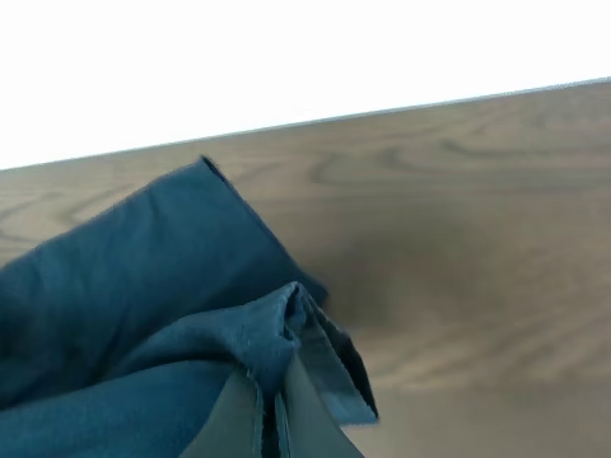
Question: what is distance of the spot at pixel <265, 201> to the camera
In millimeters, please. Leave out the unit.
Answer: 510

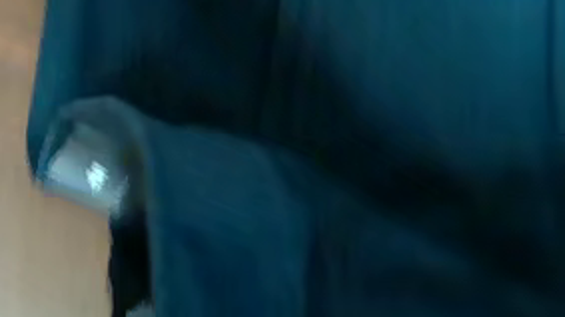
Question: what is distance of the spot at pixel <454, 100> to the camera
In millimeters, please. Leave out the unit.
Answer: 308

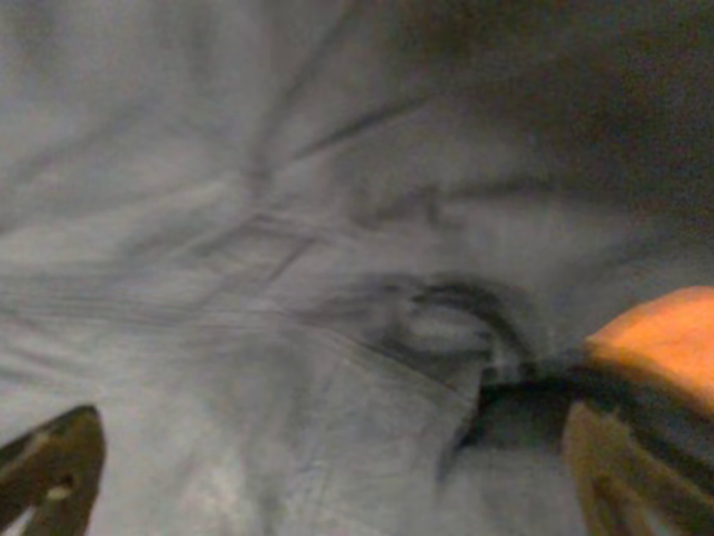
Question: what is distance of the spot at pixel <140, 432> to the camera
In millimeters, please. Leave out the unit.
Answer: 226

